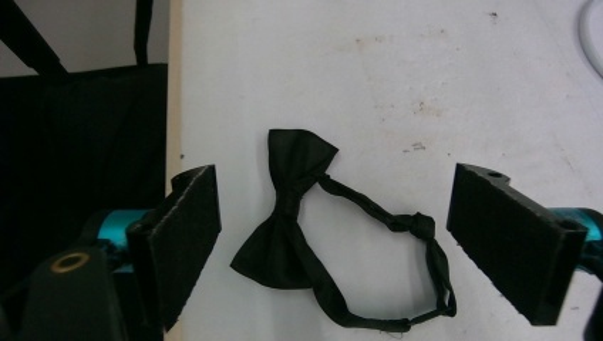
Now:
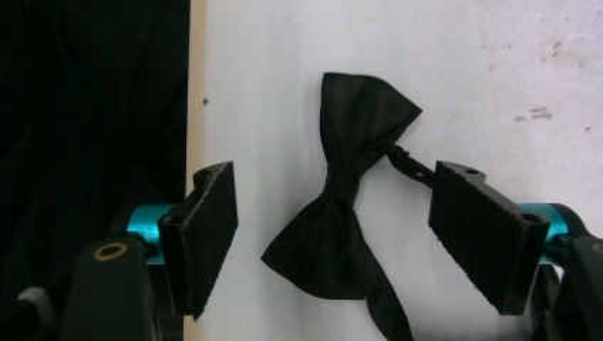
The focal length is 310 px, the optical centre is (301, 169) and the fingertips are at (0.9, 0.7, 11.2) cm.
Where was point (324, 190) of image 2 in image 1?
[274, 209]
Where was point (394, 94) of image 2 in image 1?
[319, 140]
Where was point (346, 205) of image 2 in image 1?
[291, 218]
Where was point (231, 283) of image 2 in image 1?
[206, 293]
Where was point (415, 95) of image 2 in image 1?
[334, 141]
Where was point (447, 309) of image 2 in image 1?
[374, 291]
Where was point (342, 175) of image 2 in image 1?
[286, 196]
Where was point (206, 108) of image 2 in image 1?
[183, 161]
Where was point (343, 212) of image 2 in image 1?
[289, 223]
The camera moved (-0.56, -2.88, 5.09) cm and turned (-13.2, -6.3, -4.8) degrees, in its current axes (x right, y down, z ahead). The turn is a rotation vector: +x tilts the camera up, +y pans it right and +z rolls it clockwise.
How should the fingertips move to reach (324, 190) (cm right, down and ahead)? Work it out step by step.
Same point in image 1: (274, 209)
Lens distortion: small
Without the rotation = (274, 209) rotated by (13.2, 6.3, 4.8) degrees = (308, 136)
Shift in y = 136 − 190 = -54 px
Pixels from centre = 136 − 169 = -33 px
Depth = (focal length × move down − pixels from centre × move ahead) ÷ shift = (310 × (-2.88) − (-33) × 5.09) ÷ (-54) = (-892.8 − (-167.97)) ÷ (-54) = -724.83 ÷ (-54) = 13.4 cm
Right of the camera = (x − centre x) × depth ÷ focal length = (324 − 301) × 13.4 ÷ 310 = 1.0 cm
Down from the camera = (y − centre y) × depth ÷ focal length = (190 − 169) × 13.4 ÷ 310 = 0.9 cm
From the fingertips = (right, down, depth) − fingertips = (1.0, 0.9, 13.4) − (0.9, 0.7, 11.2) = (0.1, 0.2, 2.2) cm
Between the fingers? no
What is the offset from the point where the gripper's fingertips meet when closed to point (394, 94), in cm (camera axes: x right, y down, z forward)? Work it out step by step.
Same point in image 1: (319, 140)
Lens distortion: small
Without the rotation = (319, 140) rotated by (13.2, 6.3, 4.8) degrees = (361, 67)
Shift in x = 361 − 394 = -33 px
Pixels from centre = 361 − 301 = 60 px
Depth = (focal length × move right − pixels from centre × move ahead) ÷ shift = (310 × (-0.56) − 60 × 5.09) ÷ (-33) = (-173.6 − 305.4) ÷ (-33) = -479 ÷ (-33) = 14.5 cm
Right of the camera = (x − centre x) × depth ÷ focal length = (394 − 301) × 14.5 ÷ 310 = 4.3 cm
Down from the camera = (y − centre y) × depth ÷ focal length = (94 − 169) × 14.5 ÷ 310 = -3.5 cm
From the fingertips = (right, down, depth) − fingertips = (4.3, -3.5, 14.5) − (0.9, 0.7, 11.2) = (3.4, -4.2, 3.3) cm
Between the fingers? no
